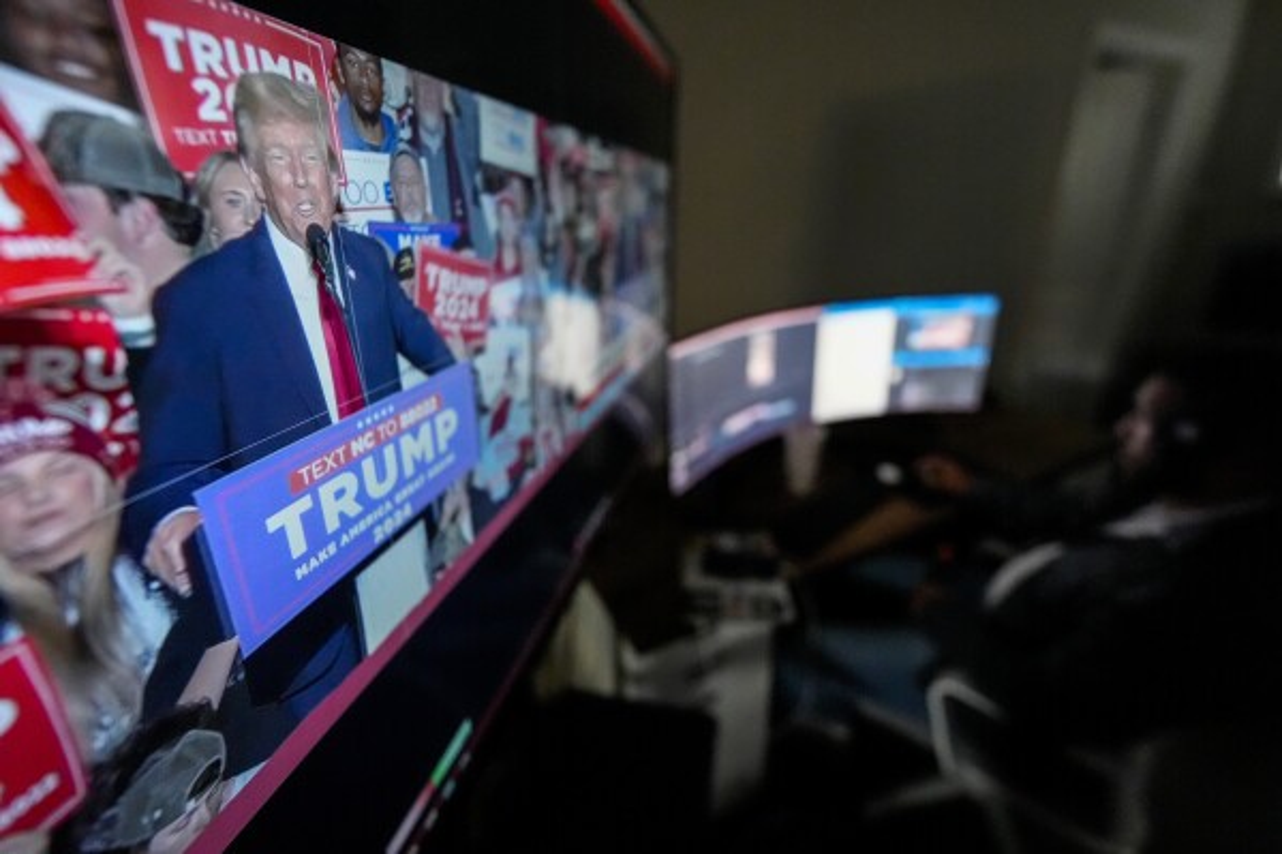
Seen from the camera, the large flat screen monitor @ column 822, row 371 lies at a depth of 2.01 m.
